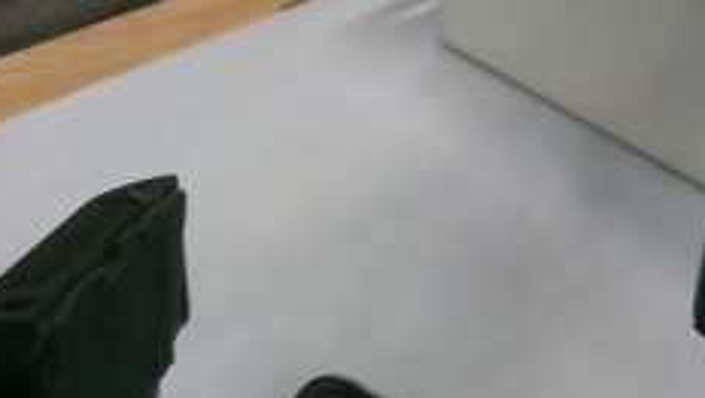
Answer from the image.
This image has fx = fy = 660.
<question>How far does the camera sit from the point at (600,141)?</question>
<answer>34.7cm.</answer>
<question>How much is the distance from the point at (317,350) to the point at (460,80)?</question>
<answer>19.7cm.</answer>
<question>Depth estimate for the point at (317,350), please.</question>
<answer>25.7cm.</answer>
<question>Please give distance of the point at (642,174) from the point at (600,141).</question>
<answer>3.0cm.</answer>
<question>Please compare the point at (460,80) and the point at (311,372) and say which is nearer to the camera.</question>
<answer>The point at (311,372).</answer>
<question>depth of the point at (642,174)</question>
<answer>33.0cm.</answer>
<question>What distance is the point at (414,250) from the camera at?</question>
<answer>29.3cm.</answer>
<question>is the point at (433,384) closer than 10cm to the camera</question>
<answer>Nope.</answer>
